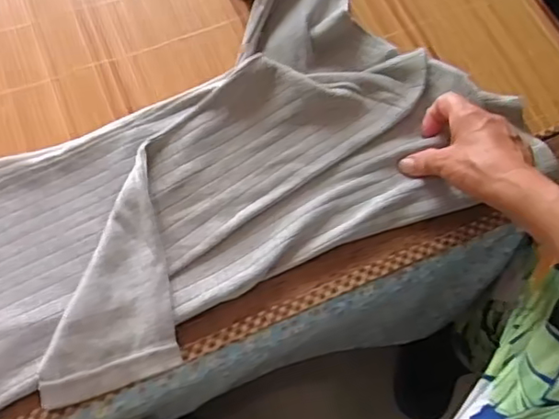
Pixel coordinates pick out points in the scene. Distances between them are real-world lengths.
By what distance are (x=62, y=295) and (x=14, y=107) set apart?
192 millimetres

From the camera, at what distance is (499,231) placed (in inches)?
22.93

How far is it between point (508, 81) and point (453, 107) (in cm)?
11.3

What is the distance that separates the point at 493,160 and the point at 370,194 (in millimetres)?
123

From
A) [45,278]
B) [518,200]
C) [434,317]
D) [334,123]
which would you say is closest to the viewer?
[518,200]

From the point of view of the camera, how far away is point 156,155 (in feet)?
1.809

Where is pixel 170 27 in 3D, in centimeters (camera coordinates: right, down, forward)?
(-11.3, -19.1, 62.2)

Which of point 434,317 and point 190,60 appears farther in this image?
point 434,317

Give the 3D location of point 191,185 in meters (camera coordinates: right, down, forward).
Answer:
(-0.078, -0.023, 0.542)

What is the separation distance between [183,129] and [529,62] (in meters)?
0.360

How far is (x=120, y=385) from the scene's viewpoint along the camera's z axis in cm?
49.6

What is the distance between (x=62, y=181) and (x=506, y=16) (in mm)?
481

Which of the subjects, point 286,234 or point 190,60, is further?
point 190,60

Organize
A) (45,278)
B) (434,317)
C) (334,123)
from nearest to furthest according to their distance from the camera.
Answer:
(45,278) → (334,123) → (434,317)

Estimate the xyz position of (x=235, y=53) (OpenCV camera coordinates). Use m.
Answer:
(-0.044, -0.159, 0.606)

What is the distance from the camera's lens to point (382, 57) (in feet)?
1.991

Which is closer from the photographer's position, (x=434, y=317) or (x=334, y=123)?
(x=334, y=123)

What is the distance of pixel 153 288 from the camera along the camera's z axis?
1.662ft

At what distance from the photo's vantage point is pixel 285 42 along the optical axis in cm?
59.3

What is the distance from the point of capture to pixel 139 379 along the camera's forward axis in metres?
0.496

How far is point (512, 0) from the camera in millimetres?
638

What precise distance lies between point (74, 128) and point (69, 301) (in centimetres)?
16.8

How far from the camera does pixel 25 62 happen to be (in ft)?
1.951
